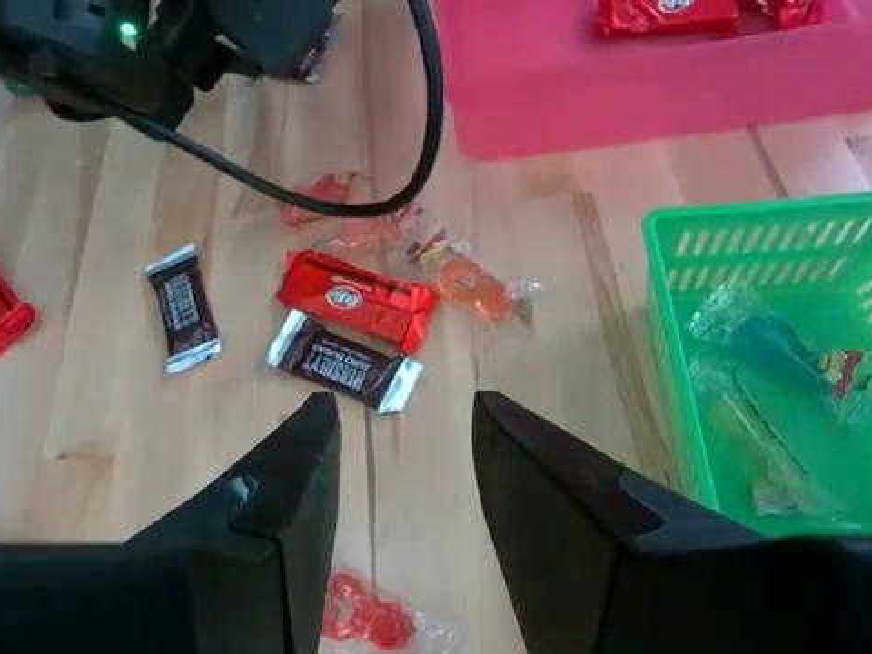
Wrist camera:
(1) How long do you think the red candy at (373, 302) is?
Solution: It's about 8.2 cm long.
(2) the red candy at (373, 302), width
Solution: 2.9 cm
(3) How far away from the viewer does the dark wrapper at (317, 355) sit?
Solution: About 30.1 cm.
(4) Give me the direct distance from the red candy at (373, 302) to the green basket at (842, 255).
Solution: About 21.0 cm, straight-line.
